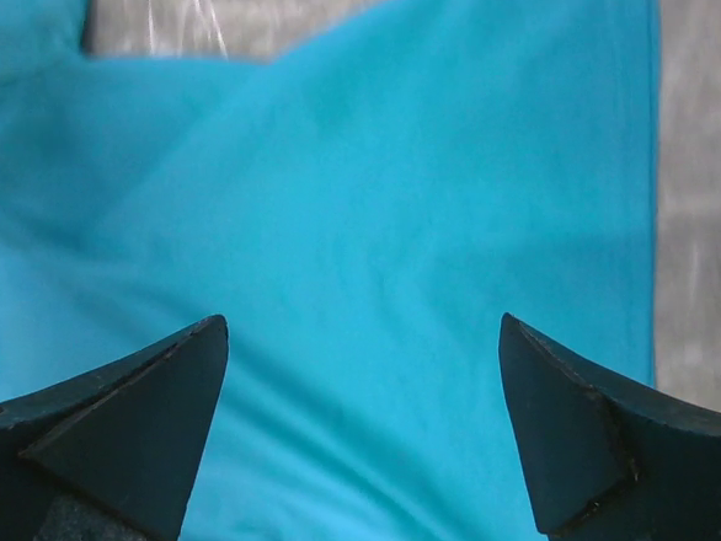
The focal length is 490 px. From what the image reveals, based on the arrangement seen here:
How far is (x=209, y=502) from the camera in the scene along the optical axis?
1.232 feet

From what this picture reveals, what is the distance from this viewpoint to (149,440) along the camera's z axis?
101 millimetres

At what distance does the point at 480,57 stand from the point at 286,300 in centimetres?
18.7

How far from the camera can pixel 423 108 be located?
0.270m

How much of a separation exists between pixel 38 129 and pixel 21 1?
8.4 cm

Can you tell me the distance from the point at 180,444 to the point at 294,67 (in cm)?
23.6

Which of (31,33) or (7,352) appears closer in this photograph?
(31,33)

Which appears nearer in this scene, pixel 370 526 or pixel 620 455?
pixel 620 455

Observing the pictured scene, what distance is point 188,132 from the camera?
0.316 metres

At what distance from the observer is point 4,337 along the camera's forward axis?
0.410 meters

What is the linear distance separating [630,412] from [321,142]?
248 millimetres

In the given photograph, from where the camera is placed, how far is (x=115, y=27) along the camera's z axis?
319 mm

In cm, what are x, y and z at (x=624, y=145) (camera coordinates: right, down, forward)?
(13.6, -6.5, 24.3)

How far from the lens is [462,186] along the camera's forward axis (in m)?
0.272

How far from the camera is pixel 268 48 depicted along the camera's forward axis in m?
0.290

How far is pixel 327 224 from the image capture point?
30.1 centimetres

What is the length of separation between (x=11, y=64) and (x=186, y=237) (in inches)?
7.11

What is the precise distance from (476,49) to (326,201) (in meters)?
0.120

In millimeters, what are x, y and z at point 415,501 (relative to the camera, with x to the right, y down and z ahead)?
(37, 154, 320)

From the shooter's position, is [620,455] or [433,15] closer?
[620,455]

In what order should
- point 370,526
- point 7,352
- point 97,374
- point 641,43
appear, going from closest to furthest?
point 97,374
point 641,43
point 370,526
point 7,352

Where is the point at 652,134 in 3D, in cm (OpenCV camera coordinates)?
(14.9, -6.9, 23.8)

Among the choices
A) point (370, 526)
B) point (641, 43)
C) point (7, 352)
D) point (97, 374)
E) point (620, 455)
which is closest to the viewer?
point (620, 455)
